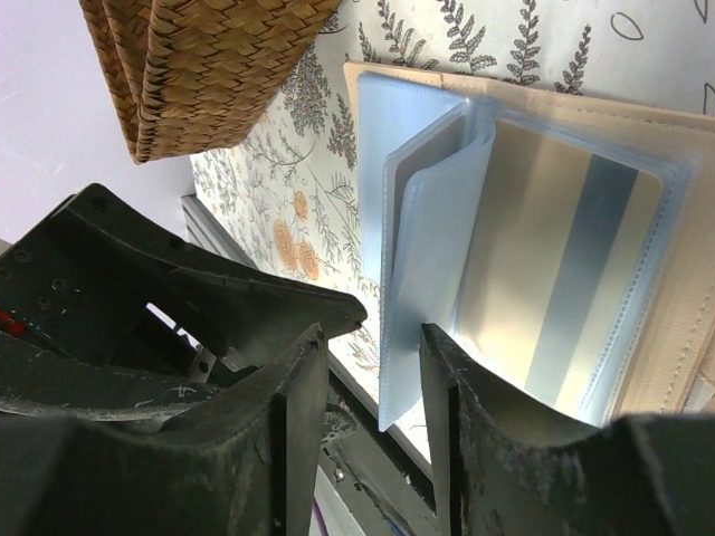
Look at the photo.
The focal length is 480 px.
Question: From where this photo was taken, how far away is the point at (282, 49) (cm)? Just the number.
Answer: 23.4

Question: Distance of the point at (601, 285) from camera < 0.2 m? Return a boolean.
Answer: True

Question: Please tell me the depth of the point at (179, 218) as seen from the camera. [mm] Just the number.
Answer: 681

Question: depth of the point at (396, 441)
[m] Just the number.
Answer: 0.307

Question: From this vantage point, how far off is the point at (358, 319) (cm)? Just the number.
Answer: 19.3

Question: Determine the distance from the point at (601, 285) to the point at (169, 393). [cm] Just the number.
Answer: 13.3

